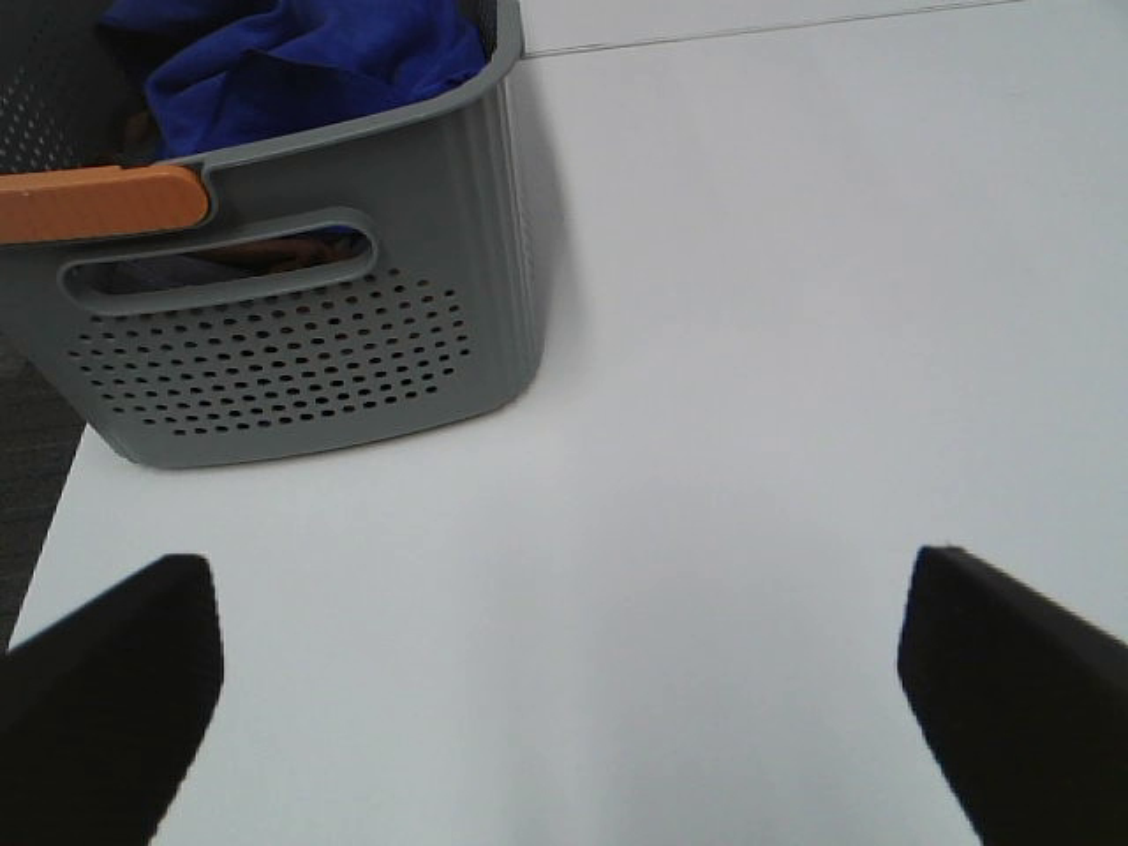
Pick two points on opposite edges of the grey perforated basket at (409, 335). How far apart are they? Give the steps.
True size ≈ 23.0 cm
Opposite edges: (82, 415), (516, 186)
Apparent size = sqrt((516 - 82)^2 + (415 - 186)^2) = 491 px
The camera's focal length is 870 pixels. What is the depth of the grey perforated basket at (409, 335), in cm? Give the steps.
Depth = focal length * true size / apparent size = 870 * 23.0 / 491 = 40.8 cm
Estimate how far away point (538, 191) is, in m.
0.584
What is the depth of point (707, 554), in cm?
39.9
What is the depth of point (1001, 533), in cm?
39.4
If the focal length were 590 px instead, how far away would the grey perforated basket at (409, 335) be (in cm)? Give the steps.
Depth = focal length * true size / apparent size = 590 * 23.0 / 491 = 27.6 cm
